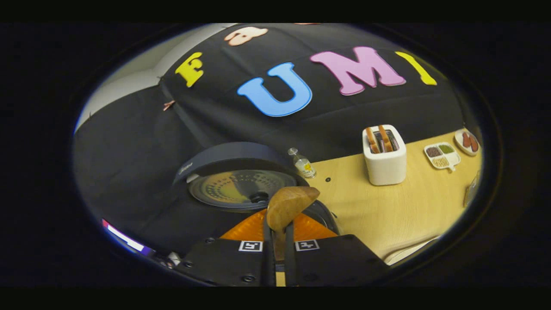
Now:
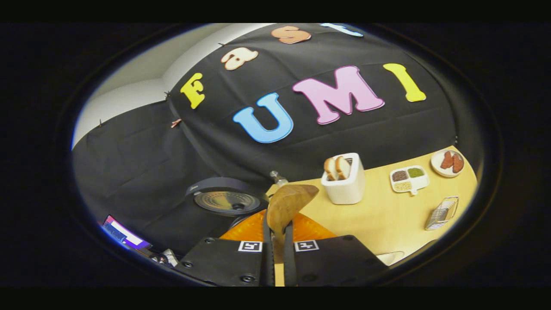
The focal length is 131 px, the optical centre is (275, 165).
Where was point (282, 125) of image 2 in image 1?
[299, 95]
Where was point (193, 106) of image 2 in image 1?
[188, 85]
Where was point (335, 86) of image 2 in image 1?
[356, 60]
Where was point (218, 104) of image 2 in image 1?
[219, 79]
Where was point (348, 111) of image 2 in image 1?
[373, 84]
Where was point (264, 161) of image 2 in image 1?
[276, 138]
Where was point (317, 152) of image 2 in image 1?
[340, 126]
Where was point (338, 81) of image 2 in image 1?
[358, 56]
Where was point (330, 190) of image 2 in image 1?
[376, 166]
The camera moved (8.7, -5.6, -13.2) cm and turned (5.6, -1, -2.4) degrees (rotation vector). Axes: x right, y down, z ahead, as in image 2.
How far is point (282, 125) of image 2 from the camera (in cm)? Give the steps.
Same point in image 1: (299, 95)
Lens distortion: too large to triangulate
Depth ≈ 61.1 cm
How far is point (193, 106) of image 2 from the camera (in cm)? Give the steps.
Same point in image 1: (188, 85)
Lens distortion: too large to triangulate
Depth ≈ 68.7 cm
